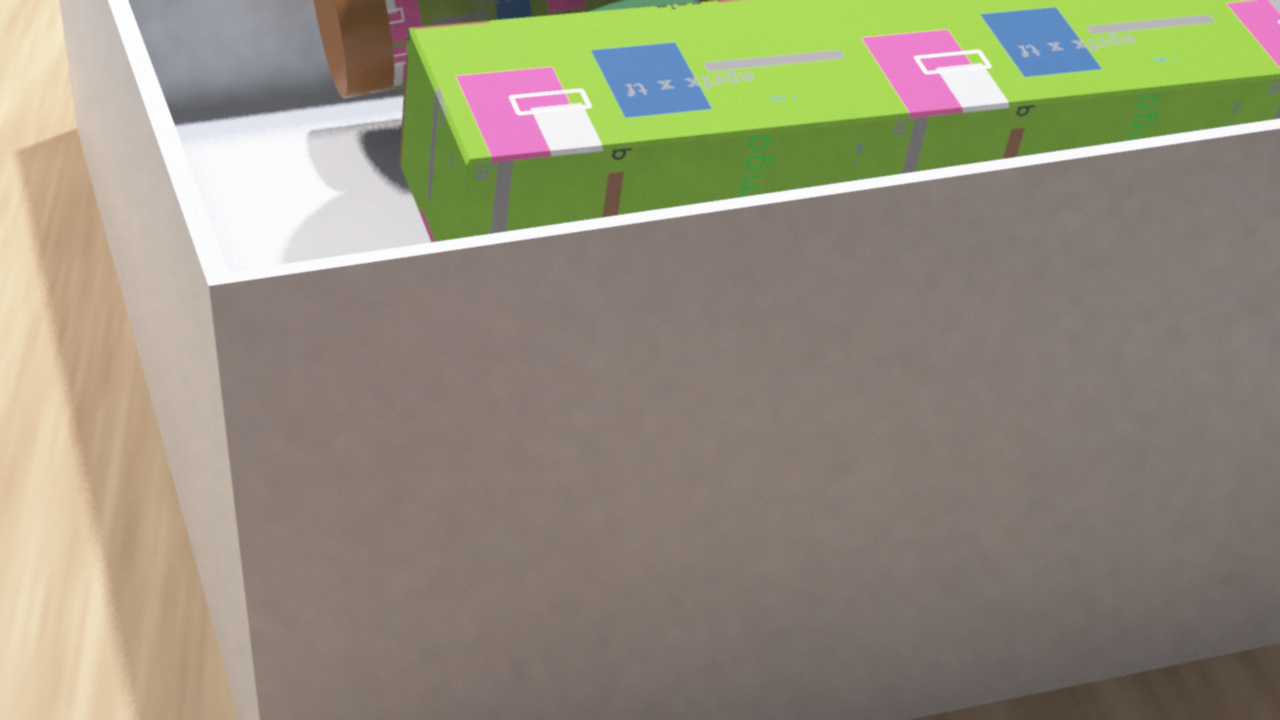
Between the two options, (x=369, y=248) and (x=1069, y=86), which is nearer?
(x=1069, y=86)

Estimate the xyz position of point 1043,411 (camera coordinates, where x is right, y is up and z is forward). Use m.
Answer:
(0.079, -0.010, 0.479)

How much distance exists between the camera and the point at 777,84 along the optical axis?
19.27 inches

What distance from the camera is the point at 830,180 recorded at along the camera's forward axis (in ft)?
1.62

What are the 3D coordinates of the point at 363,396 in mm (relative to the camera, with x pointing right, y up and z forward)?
(-49, -6, 433)

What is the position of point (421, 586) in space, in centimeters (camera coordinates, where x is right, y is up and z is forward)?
(-4.1, -4.2, 45.4)

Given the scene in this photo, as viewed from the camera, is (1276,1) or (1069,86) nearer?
(1069,86)

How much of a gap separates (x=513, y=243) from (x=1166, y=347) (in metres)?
0.14

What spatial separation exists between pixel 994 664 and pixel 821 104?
0.395 feet

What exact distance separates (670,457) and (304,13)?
0.40 meters

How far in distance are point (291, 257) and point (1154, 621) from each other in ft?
0.98

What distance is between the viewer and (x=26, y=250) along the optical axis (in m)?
0.72

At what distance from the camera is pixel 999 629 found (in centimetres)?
49.9

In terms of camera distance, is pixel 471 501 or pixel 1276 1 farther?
pixel 1276 1

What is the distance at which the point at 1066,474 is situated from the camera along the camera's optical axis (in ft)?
1.60

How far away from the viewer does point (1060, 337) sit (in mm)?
472

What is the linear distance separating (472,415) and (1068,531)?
130 mm

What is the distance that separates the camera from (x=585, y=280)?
0.44 m

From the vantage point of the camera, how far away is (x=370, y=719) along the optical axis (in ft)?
1.52

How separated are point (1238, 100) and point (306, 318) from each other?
21.0cm

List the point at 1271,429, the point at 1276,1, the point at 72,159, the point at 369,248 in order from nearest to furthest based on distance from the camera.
the point at 1271,429, the point at 1276,1, the point at 369,248, the point at 72,159

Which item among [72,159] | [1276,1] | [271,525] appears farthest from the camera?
[72,159]

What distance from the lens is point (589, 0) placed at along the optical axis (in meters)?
0.76
